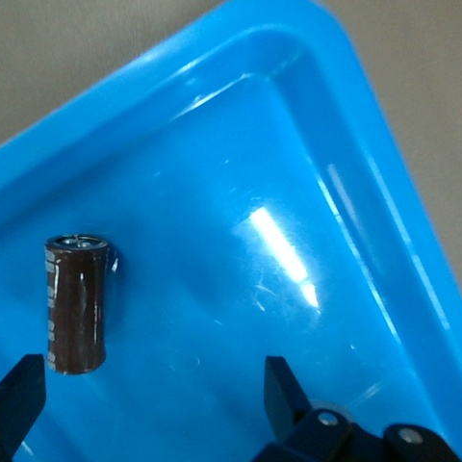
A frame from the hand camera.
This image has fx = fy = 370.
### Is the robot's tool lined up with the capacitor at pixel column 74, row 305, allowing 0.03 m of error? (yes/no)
no

